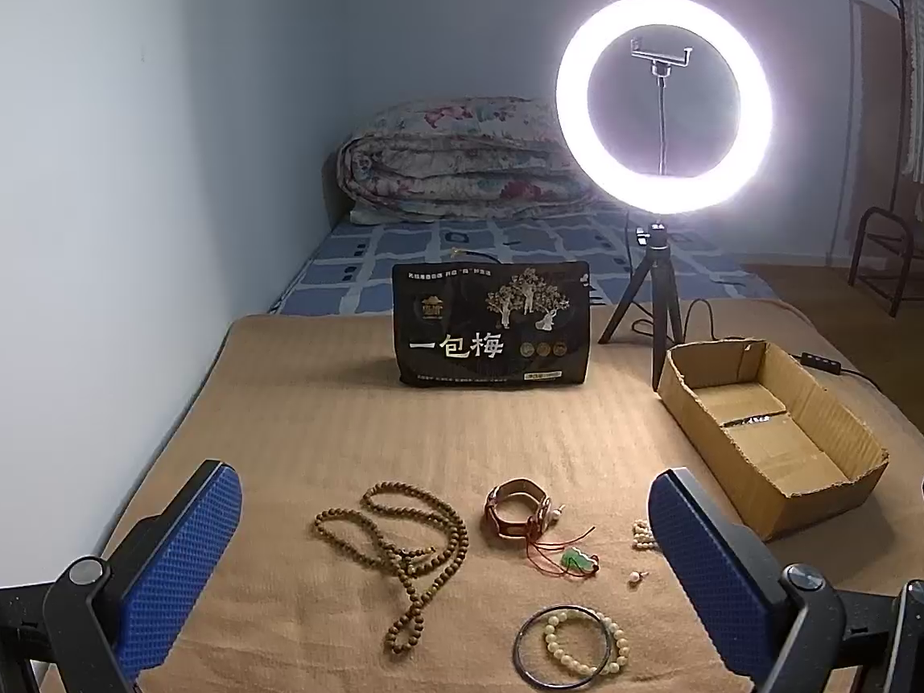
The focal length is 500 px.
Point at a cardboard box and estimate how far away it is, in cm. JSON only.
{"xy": [789, 453], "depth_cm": 43.5}
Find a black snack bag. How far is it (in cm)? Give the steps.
Pixel: (467, 323)
Edge pixels: (394, 324), (589, 323)
Size in pixels = √((589 - 394)² + (324 - 323)²) = 195 px
Physical size ≈ 23.5 cm
Depth = focal length × physical size / size in pixels = 500 × 23.5 / 195 = 60.3 cm
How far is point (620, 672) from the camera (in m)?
0.27
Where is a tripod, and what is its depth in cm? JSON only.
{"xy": [654, 261], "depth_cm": 57.7}
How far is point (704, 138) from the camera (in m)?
0.49
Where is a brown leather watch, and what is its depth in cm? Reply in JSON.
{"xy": [516, 489], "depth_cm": 44.1}
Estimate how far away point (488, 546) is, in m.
0.39
